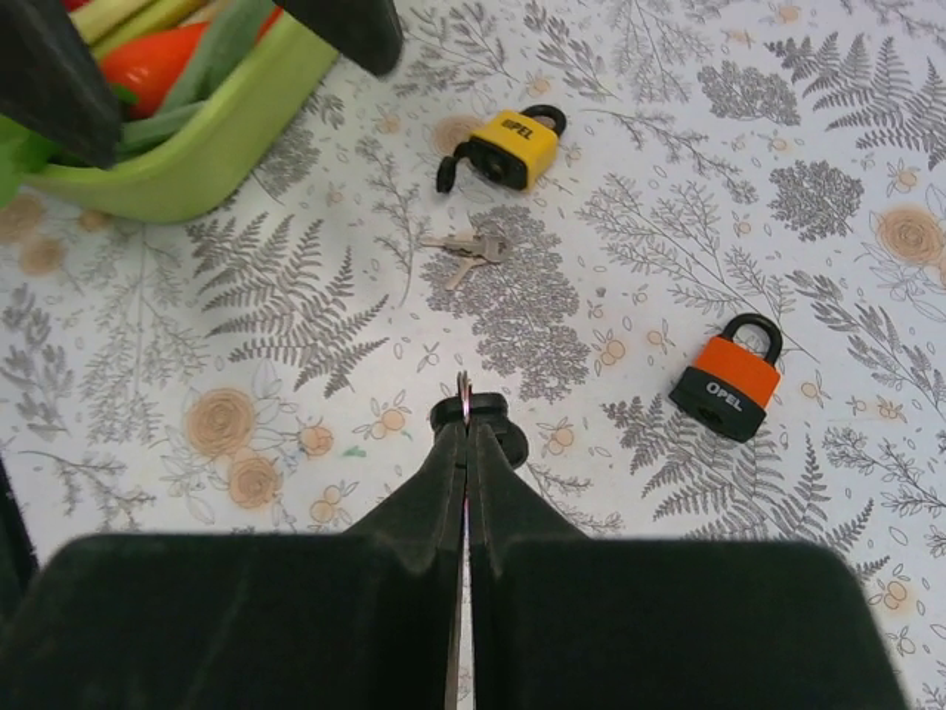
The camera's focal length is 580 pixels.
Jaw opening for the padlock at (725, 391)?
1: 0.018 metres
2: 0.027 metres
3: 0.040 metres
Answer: 3
